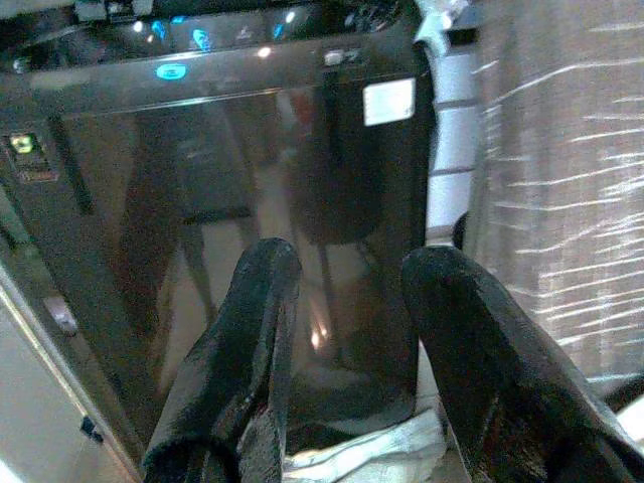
What's the camera depth reading for the spot at column 601, row 226? Answer: That's 10.1 inches.
What's the camera depth reading for the spot at column 60, row 203? Answer: That's 19.1 inches.
What's the camera depth reading for the spot at column 597, row 249? Answer: That's 10.2 inches.
What's the camera depth reading for the spot at column 486, row 375? Answer: That's 2.6 inches.
